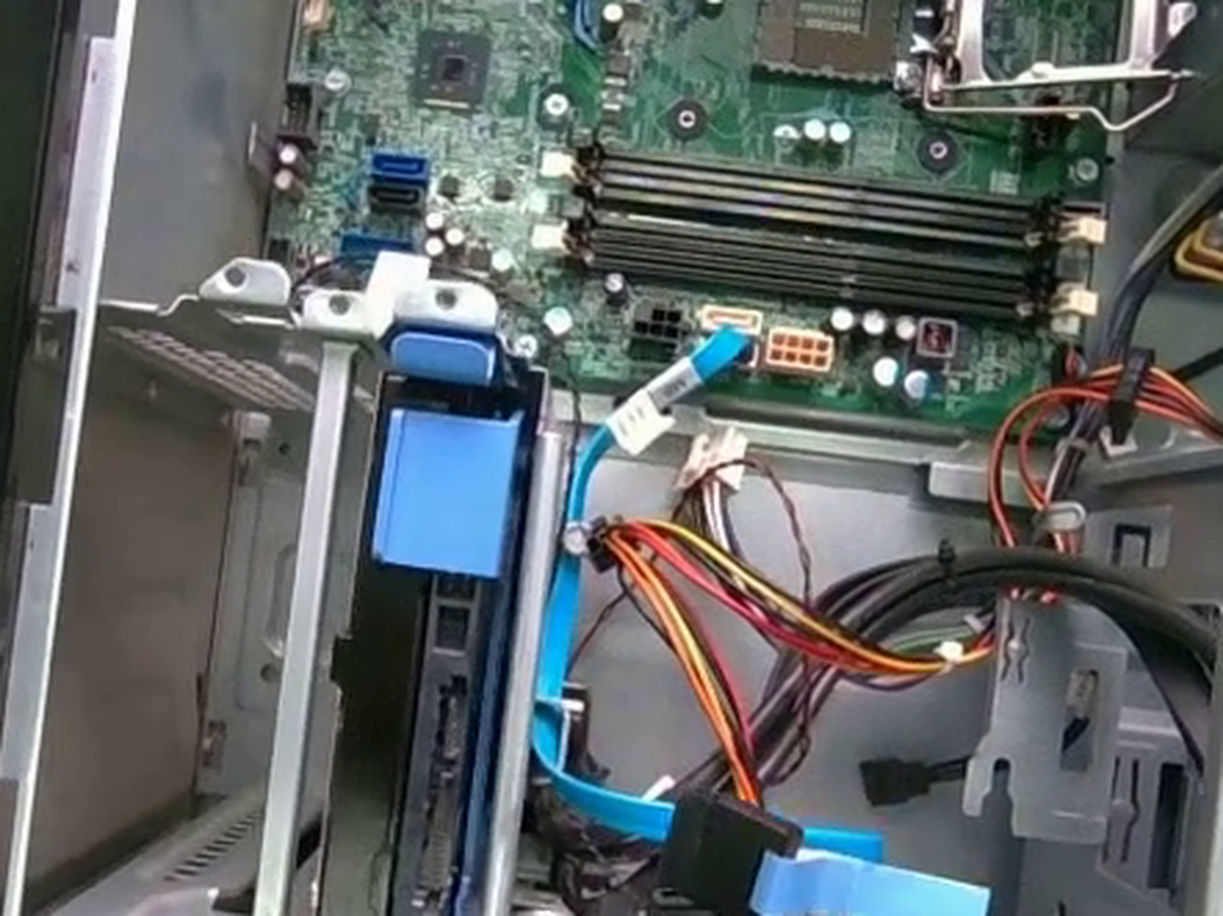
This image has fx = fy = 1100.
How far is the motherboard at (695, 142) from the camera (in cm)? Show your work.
Real span ≈ 24.2 cm
Edges: (279, 135), (1106, 150)
Apparent span = √((1106 - 279)² + (150 - 135)²) = 827 px
Distance = focal length × real span / apparent span = 1100 × 24.2 / 827 = 32.2 cm
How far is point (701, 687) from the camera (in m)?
0.269
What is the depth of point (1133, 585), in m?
0.248
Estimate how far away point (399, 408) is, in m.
0.186
